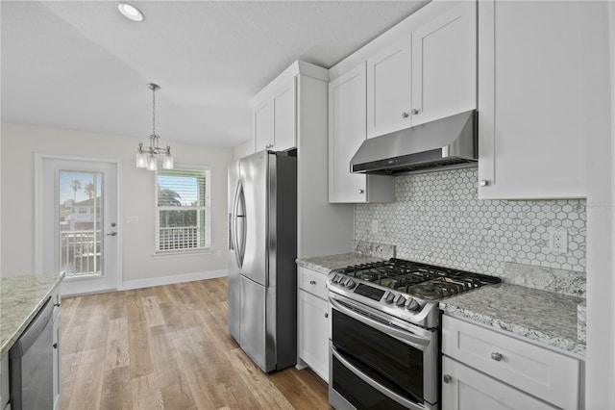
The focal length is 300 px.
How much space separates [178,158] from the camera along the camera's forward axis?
536 centimetres

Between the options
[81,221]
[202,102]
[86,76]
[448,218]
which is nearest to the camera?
[448,218]

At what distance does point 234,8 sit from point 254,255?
179 cm

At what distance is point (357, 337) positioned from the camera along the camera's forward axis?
177 cm

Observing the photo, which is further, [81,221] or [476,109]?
[81,221]

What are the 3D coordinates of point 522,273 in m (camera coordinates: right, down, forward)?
(1.17, 0.37, 1.64)

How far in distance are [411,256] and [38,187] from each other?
16.8ft

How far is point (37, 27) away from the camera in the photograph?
6.53ft

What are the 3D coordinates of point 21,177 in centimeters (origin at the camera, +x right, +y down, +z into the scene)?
(-401, -38, 423)

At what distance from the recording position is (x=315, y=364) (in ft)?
7.47

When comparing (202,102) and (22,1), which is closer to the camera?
(22,1)

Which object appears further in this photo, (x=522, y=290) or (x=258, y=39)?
(x=258, y=39)

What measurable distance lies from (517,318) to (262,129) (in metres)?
2.61

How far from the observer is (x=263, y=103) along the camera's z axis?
10.1 ft

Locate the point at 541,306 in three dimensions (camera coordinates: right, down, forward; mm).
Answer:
(1022, 443, 1315)

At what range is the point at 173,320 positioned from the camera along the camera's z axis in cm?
356

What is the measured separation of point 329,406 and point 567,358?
59.0 inches

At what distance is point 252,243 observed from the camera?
2.61 meters

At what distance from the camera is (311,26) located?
202 centimetres

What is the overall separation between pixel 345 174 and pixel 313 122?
1.75 feet

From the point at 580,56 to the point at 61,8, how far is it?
105 inches

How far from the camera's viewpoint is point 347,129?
242cm

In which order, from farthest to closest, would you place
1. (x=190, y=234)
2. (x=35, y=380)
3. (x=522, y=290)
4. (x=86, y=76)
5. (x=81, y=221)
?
(x=190, y=234) > (x=81, y=221) > (x=86, y=76) > (x=522, y=290) > (x=35, y=380)
